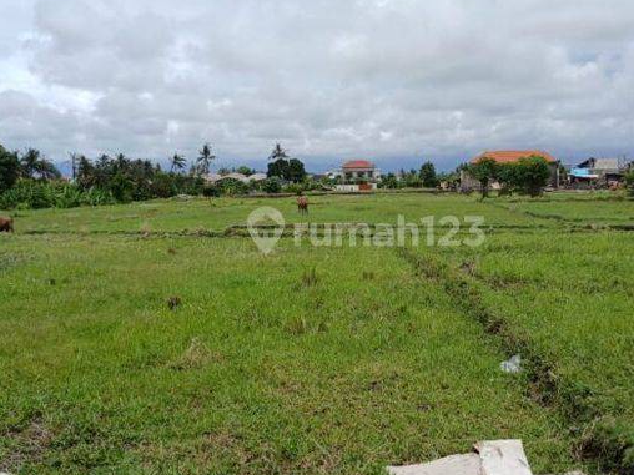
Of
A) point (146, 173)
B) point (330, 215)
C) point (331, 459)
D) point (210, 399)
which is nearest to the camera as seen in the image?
point (331, 459)

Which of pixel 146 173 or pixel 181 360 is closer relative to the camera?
pixel 181 360

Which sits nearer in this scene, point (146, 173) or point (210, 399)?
point (210, 399)

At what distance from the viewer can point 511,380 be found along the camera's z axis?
600 centimetres

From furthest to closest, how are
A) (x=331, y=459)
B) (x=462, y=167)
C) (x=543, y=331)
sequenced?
1. (x=462, y=167)
2. (x=543, y=331)
3. (x=331, y=459)

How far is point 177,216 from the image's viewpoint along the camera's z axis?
29440 mm

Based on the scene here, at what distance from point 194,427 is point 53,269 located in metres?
8.45

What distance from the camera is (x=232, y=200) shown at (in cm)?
4969

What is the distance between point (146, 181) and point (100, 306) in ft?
165

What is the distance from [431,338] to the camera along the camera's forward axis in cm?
740

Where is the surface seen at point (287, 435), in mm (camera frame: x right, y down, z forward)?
(-235, 1630, 4996)

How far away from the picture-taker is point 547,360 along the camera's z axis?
6.17 metres

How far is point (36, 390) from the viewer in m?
6.06

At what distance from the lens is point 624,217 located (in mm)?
24077

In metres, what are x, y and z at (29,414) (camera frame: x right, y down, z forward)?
(-2.53, 1.56, 5.56)

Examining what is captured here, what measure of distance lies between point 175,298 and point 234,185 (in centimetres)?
5966

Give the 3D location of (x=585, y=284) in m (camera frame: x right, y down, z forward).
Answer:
(4.52, 0.80, 9.79)

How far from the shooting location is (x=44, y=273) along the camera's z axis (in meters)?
12.1

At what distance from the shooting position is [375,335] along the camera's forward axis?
7589 millimetres

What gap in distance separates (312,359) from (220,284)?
4.48 meters

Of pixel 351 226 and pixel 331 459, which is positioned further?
pixel 351 226

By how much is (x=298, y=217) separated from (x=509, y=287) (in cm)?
1742

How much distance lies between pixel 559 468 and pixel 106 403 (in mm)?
3990
